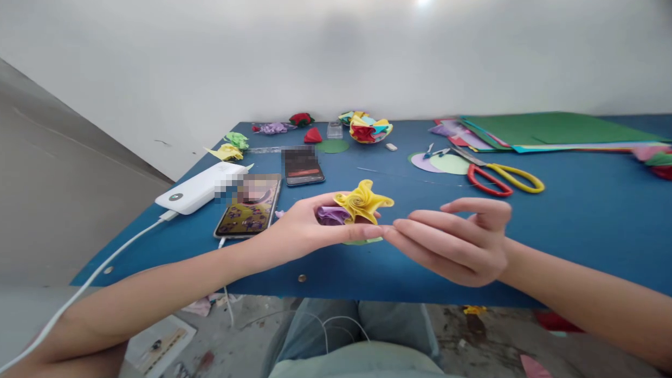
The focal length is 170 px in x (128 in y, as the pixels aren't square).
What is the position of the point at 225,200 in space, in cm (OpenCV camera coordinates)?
(-18.9, 2.6, 28.3)

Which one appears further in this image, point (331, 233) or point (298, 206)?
point (298, 206)

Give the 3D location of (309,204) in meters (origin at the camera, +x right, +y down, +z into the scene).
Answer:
(-0.026, 0.020, 0.165)

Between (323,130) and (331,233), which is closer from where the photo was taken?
(331,233)

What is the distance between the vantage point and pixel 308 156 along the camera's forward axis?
0.40 m

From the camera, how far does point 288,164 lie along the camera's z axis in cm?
37.2

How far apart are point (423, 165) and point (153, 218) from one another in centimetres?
51.8

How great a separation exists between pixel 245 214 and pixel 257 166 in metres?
0.17

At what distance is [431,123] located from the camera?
0.56m

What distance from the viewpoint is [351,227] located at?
0.14 metres

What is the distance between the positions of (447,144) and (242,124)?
623 mm

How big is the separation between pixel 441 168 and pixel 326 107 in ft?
1.42

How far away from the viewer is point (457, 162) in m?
0.39

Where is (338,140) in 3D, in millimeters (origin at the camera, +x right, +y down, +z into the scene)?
(5, -173, 464)

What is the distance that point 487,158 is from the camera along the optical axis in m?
0.39

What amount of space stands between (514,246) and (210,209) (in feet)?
1.25

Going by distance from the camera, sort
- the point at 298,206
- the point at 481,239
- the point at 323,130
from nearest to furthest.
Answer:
the point at 481,239, the point at 298,206, the point at 323,130

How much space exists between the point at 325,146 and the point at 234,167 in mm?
224

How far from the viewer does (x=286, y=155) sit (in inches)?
15.87

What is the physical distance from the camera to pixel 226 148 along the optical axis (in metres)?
0.37

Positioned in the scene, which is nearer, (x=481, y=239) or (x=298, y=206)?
(x=481, y=239)

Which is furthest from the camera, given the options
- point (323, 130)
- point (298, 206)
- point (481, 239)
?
point (323, 130)

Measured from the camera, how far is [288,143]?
18.07 inches
